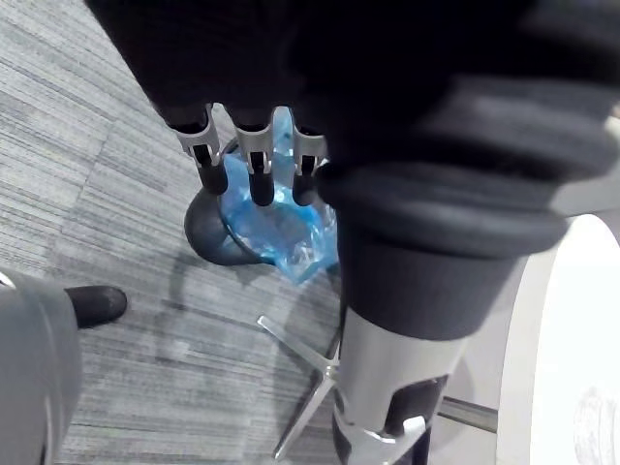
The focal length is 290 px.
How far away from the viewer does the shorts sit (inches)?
shorts not found
Point to the small bin.
[206, 230]
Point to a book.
not visible
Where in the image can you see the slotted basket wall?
not visible
